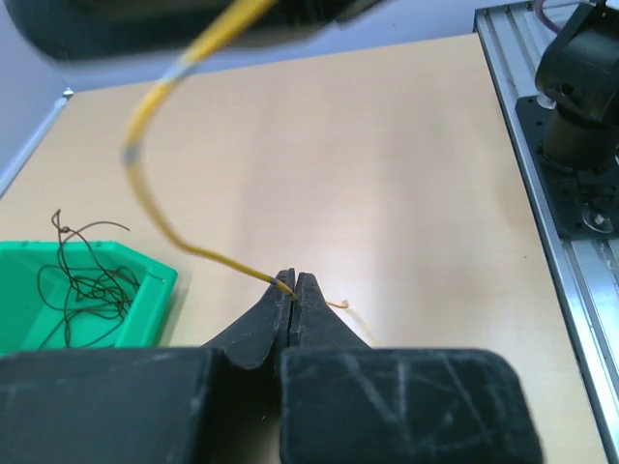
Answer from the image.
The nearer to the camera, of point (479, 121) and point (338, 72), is point (479, 121).
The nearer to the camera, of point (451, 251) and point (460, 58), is point (451, 251).
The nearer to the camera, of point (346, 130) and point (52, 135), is point (346, 130).
